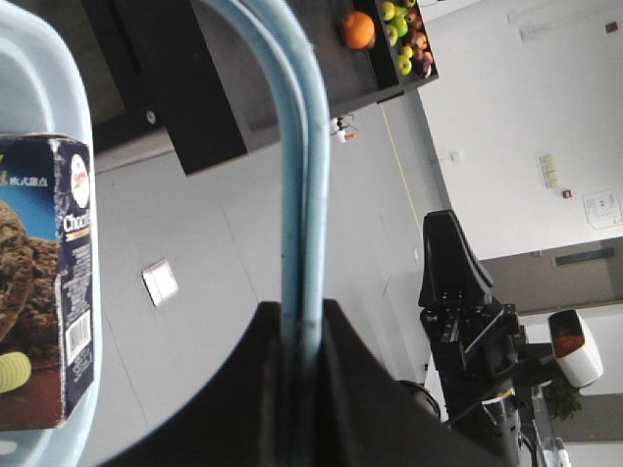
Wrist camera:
[request] Please determine whether the handle seen at [302, 145] is closer to the camera than the box seen at [41, 293].
[reply] Yes
[request] Roughly how far is pixel [241, 225] from the box seen at [41, 293] in the actual scene, in cm? Answer in a sentence.
[reply] The box seen at [41, 293] lies at a distance from pixel [241, 225] of about 184.8 cm.
[request] Compare the depth of pixel [241, 225] and pixel [277, 433]; which is closer to the camera? Answer in a sentence.
[reply] The nearer to the camera, of pixel [241, 225] and pixel [277, 433], is pixel [277, 433].
[request] Can you see whether pixel [564, 342] or pixel [522, 405] is farther from the camera? Answer in a sentence.
[reply] Of the pair pixel [564, 342] and pixel [522, 405], the one farther out is pixel [522, 405].
[request] From where this photo was taken, how far away is pixel [430, 237], in cm? Answer in a sentence.
[reply] Pixel [430, 237] lies at roughly 37.8 cm from the camera.
[request] distance from pixel [188, 70] to the handle seen at [302, 145], in cm? Answer in a sentence.
[reply] Measured point to point, pixel [188, 70] and the handle seen at [302, 145] are 53.1 cm apart.
[request] Pixel [188, 70] or pixel [331, 421]: which one is farther away from the camera? Answer in a sentence.
[reply] Looking at pixel [188, 70] and pixel [331, 421], the one further back is pixel [188, 70].
